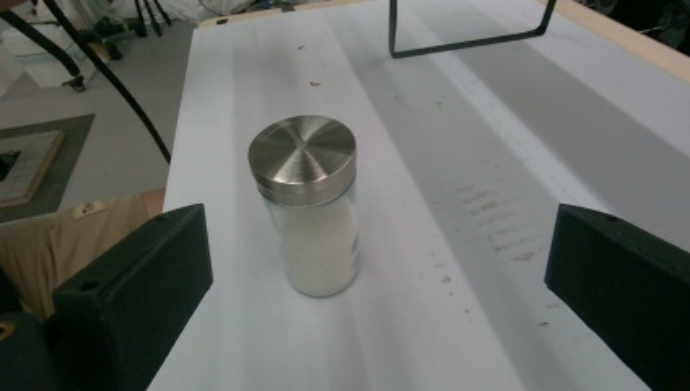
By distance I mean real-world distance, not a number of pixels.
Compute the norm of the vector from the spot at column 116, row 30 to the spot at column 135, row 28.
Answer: 0.10 meters.
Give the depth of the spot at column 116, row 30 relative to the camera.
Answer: 1.95 meters.
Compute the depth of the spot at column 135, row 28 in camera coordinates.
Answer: 2.01 meters.
